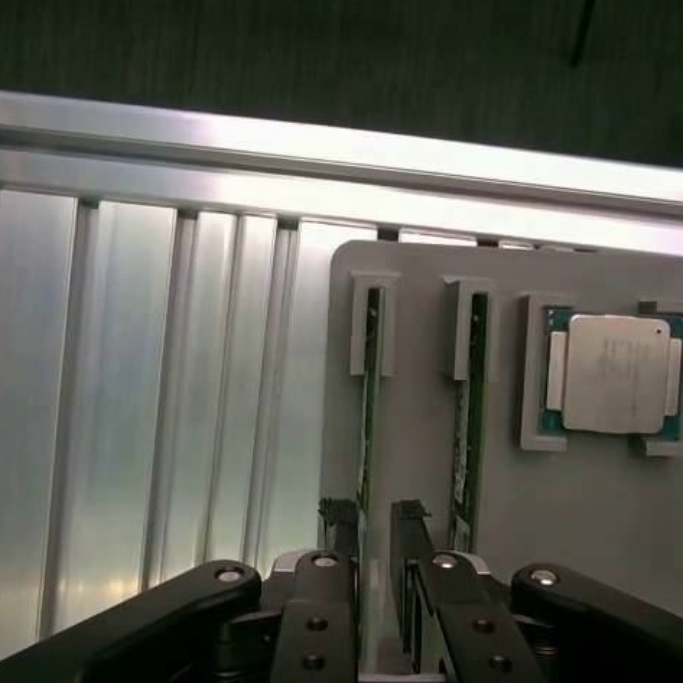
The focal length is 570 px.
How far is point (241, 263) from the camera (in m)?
0.225
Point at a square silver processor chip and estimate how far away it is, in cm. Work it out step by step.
Location: (615, 354)
Endpoints: (612, 431), (620, 316)
Size in pixels = √((620 - 612)² + (431 - 316)²) = 115 px
Physical size ≈ 4.2 cm
Depth = focal length × physical size / size in pixels = 570 × 4.2 / 115 = 20.8 cm
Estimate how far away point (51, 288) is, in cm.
22.3
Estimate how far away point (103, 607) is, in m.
0.228
